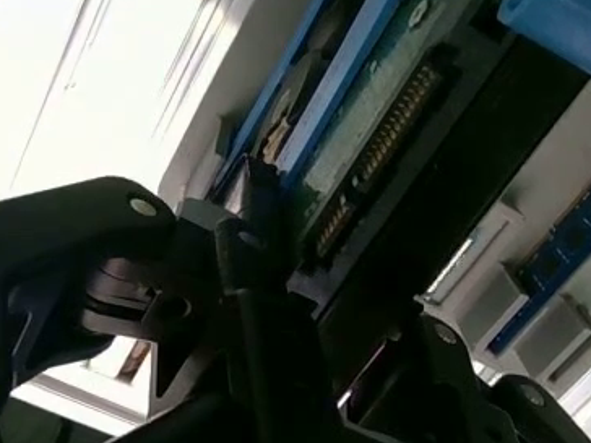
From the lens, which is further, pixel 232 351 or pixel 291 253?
pixel 291 253

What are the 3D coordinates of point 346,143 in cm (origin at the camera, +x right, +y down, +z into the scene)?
(1.0, -1.5, 13.0)

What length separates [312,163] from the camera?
14.5 centimetres

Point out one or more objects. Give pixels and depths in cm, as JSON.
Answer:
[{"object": "disk", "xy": [431, 122], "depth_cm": 10.6}]

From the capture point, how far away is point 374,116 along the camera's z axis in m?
0.12

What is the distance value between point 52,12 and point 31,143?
55 mm

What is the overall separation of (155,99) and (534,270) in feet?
0.57

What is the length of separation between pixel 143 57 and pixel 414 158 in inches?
6.84

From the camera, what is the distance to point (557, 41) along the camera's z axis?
0.311 ft

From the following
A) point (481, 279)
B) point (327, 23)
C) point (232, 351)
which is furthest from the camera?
point (481, 279)

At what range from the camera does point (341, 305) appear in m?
0.12

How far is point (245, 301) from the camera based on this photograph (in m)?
0.10

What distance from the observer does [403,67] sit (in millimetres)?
119

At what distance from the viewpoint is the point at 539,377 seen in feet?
0.95

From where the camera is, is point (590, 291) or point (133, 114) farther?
point (590, 291)

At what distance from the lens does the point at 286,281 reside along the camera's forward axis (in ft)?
0.38

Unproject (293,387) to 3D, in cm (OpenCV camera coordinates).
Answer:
(0.0, 2.1, 8.2)

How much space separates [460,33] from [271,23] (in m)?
0.15
